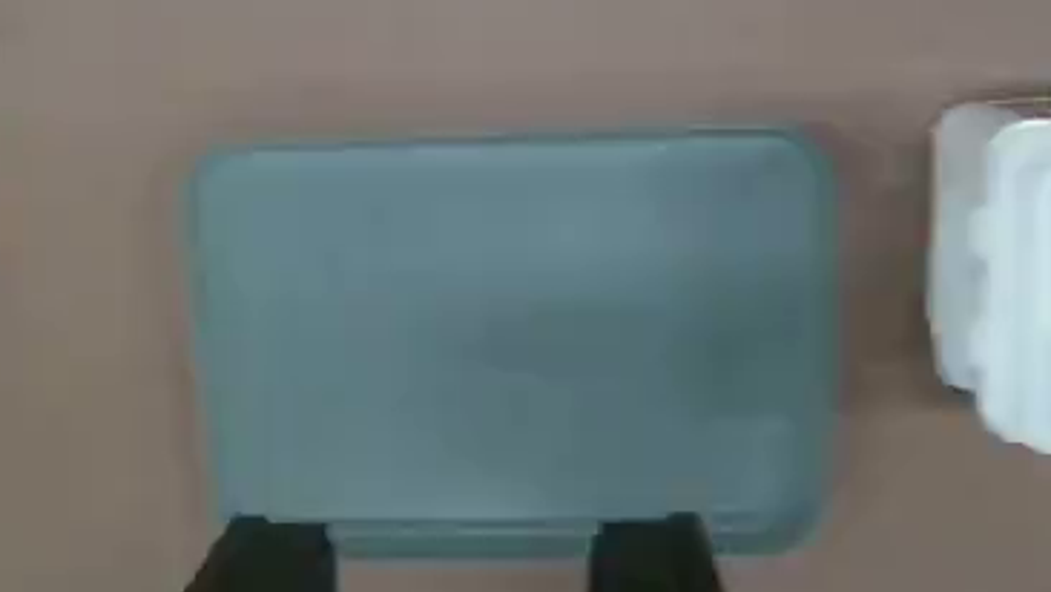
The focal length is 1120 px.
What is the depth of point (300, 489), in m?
0.647
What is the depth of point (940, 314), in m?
0.590
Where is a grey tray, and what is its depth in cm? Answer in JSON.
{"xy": [480, 346], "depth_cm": 62.2}
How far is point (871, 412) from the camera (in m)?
0.625
